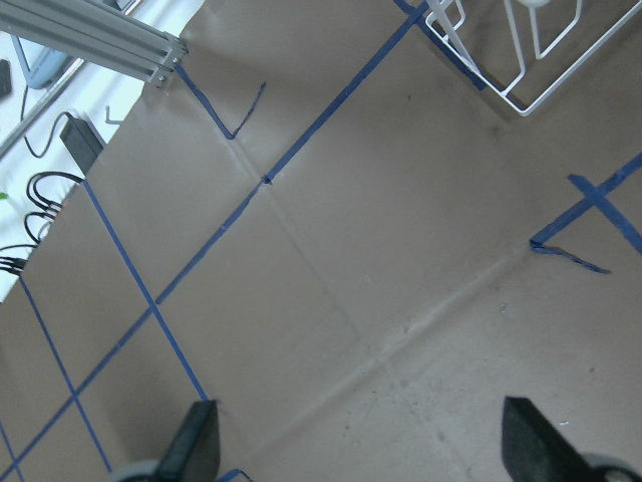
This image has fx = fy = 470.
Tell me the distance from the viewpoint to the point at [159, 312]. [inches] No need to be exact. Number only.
25
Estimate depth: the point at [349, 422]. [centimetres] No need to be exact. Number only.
50
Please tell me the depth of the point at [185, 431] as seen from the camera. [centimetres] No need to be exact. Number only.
12
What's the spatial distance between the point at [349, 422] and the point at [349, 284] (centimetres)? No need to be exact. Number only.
15
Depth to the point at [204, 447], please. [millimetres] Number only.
129
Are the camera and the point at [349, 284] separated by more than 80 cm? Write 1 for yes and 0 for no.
0
